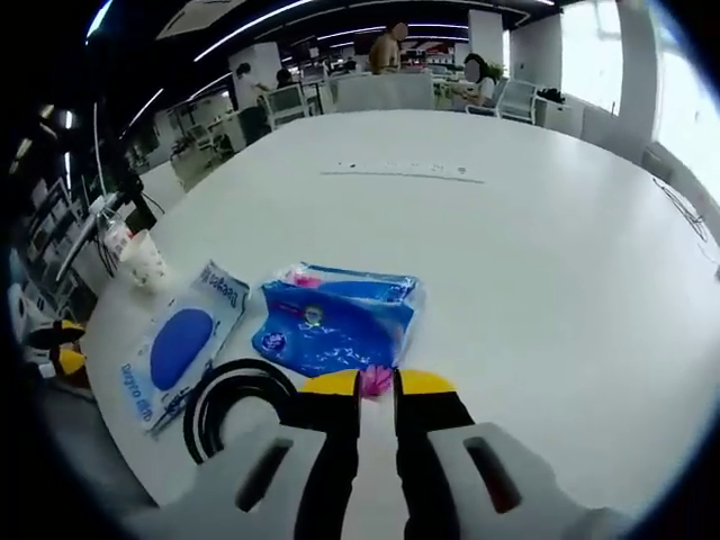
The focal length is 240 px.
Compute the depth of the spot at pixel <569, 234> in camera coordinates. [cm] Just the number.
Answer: 24.9
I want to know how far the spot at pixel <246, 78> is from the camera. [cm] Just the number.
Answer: 248.3
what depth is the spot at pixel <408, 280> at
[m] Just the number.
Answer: 0.201
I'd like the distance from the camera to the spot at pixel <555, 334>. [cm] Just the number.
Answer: 16.6
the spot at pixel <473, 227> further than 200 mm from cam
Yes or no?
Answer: Yes.
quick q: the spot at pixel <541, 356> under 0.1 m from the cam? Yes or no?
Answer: No.
